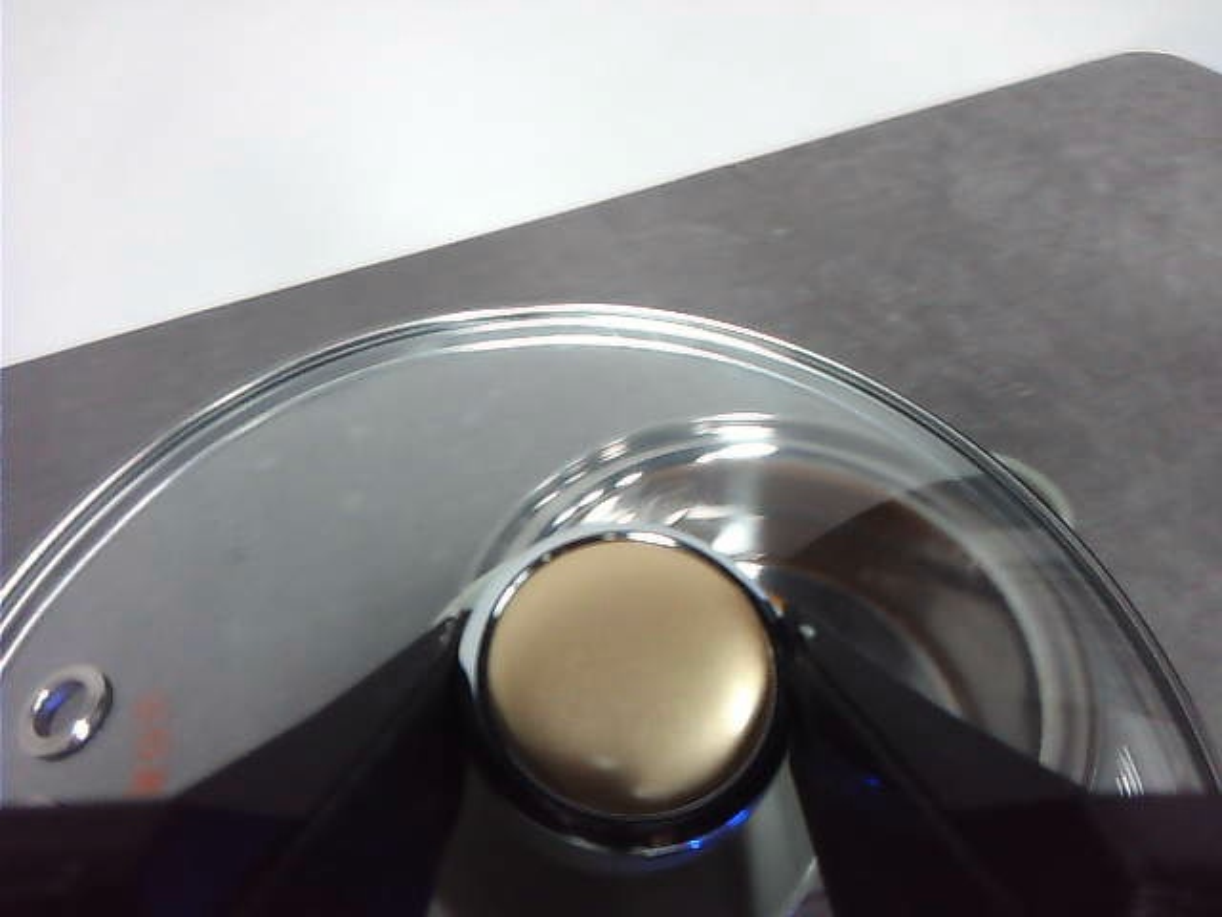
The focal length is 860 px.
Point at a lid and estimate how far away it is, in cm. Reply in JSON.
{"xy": [281, 543], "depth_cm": 18.0}
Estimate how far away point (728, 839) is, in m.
0.12
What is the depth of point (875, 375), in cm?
63.8
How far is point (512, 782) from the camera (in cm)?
10.4
